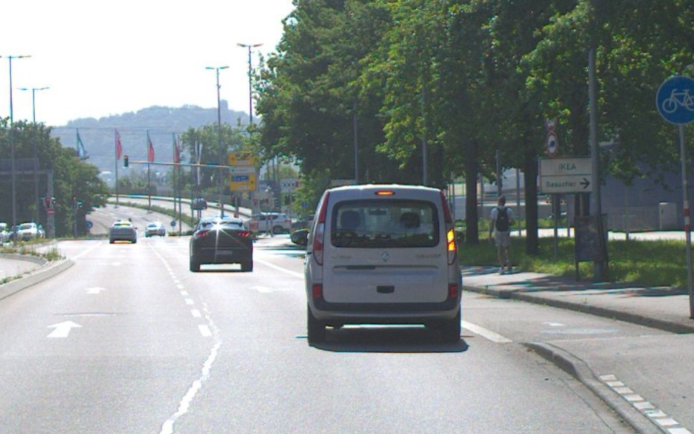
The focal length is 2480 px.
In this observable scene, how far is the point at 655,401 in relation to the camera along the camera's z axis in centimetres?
1906

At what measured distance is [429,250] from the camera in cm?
2732

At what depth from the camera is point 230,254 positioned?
245 ft

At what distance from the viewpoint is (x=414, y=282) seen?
27.3m

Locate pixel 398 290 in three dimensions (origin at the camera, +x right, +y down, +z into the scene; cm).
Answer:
(56, 80, 2727)

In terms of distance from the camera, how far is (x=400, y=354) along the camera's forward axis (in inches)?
1009

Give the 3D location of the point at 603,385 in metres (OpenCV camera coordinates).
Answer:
(2.19, 1.43, 21.23)

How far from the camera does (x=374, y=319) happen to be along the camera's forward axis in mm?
27902

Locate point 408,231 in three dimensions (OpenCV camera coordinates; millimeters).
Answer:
(675, 158, 27439)

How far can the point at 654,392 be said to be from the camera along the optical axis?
19.7 metres

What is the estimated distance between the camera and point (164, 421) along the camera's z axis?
57.0ft

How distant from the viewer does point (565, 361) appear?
24593 mm

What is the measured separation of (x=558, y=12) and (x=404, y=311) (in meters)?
27.0
